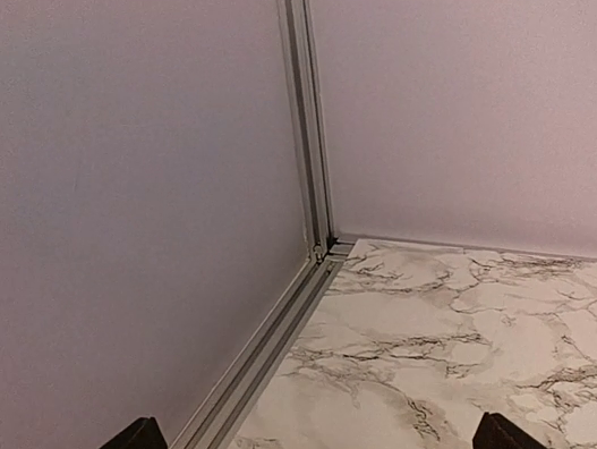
Where along the depth axis is the spot at column 315, row 158, counting from the camera?
Answer: 501mm
Where along the depth axis is the spot at column 487, row 236, counting from the camera?
Answer: 457mm
Where along the depth axis is the spot at column 206, row 388, counting from the camera?
Answer: 336mm
Where along the depth axis is the spot at column 538, row 418, counting from the camera?
Answer: 218mm
Where along the depth axis is the spot at column 128, row 247, counting from the camera?
Answer: 252mm
Where along the depth axis is the spot at column 452, row 108, counting from the camera?
Answer: 413mm
How far off is the spot at column 452, row 108 from the spot at column 128, row 247?
Answer: 374mm
